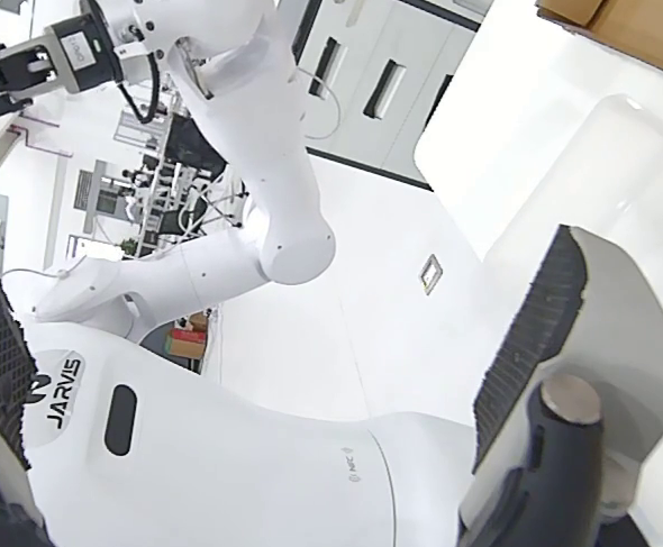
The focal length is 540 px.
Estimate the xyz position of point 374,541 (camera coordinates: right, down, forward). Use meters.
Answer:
(0.032, 0.231, 0.472)

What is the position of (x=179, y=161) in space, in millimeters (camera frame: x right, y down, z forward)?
(-987, -686, 3268)

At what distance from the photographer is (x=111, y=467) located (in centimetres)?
40.7

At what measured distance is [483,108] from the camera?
81.2 centimetres

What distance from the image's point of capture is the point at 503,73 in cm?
77.5

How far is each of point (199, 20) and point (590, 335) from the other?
423 mm

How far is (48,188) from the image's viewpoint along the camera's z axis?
5347 mm

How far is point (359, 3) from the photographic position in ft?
3.120

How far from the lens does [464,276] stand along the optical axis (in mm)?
2093

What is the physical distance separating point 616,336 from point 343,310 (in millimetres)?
2965

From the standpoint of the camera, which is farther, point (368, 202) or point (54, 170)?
point (54, 170)

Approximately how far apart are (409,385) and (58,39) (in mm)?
2068

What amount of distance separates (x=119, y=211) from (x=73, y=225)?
1.849 ft

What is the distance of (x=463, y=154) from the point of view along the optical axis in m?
0.840

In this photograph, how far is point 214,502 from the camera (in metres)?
0.432

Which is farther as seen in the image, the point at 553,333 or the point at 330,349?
the point at 330,349

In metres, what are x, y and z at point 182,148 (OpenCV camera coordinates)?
(-0.951, -0.751, 3.215)

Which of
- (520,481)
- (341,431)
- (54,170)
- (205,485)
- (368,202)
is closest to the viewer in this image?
(520,481)

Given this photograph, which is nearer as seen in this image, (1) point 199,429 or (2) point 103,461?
(2) point 103,461

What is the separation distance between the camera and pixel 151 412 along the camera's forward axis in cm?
46.3

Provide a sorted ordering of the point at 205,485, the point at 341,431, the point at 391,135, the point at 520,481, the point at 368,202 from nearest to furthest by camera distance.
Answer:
1. the point at 520,481
2. the point at 205,485
3. the point at 341,431
4. the point at 391,135
5. the point at 368,202

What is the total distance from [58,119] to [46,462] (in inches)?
222.84
